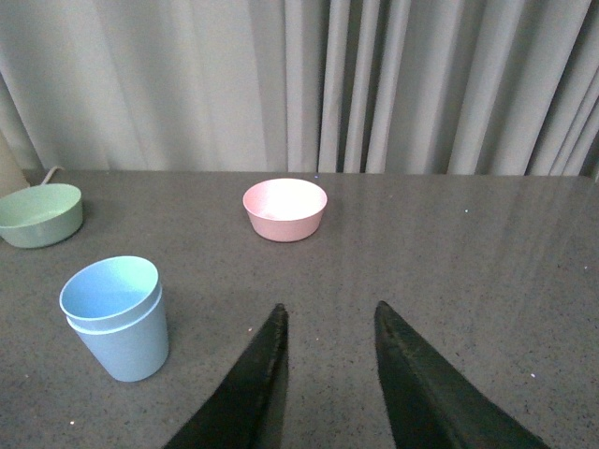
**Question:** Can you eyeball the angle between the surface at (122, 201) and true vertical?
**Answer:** ~90 degrees

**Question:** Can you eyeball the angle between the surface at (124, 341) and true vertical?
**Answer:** ~9 degrees

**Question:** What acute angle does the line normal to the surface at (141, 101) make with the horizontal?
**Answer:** ~2 degrees

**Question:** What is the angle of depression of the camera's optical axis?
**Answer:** ~32 degrees

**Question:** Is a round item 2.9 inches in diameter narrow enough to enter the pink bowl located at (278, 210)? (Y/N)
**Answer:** Y

